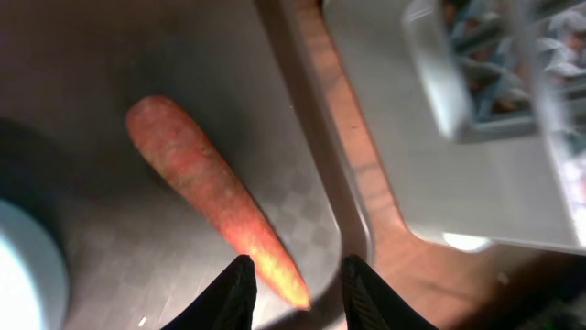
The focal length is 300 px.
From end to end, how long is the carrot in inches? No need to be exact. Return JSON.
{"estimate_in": 5}

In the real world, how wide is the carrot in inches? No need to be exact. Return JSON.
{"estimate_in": 1}

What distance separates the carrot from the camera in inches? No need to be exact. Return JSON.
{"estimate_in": 5}

